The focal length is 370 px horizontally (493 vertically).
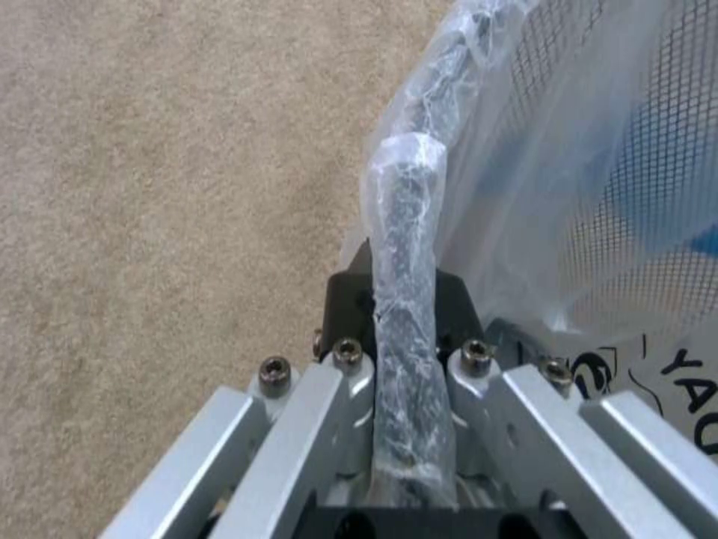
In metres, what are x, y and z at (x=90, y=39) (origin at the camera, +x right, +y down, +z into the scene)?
(-0.329, -0.213, 0.433)

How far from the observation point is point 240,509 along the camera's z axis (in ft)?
0.201

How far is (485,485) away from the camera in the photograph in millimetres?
97

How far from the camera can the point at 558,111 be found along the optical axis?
0.551 feet

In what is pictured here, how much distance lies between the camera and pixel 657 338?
218 millimetres

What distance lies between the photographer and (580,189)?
0.199m

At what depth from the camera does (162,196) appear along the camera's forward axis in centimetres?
37.3

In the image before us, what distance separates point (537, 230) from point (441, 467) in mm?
160

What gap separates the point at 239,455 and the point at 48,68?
1.714 ft

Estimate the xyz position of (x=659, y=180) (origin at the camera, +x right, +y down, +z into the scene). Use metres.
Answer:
(0.152, -0.035, 0.182)

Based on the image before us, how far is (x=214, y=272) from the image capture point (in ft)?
1.148

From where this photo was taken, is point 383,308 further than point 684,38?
No

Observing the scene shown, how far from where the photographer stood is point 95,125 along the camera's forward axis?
395 millimetres

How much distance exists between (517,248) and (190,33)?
43.7cm

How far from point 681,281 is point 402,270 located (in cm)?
19.4

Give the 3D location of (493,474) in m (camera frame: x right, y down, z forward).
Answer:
(0.036, 0.041, 0.096)

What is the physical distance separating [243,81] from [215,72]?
3.5 centimetres

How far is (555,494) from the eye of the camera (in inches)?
2.78

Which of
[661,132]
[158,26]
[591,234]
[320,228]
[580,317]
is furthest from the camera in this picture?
[158,26]

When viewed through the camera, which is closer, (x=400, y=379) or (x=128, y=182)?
(x=400, y=379)

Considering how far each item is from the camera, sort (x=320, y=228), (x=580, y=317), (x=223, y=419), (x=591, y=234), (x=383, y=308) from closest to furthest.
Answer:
(x=223, y=419) < (x=383, y=308) < (x=591, y=234) < (x=580, y=317) < (x=320, y=228)

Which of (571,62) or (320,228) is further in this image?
(320,228)

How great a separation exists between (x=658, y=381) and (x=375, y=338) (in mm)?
212
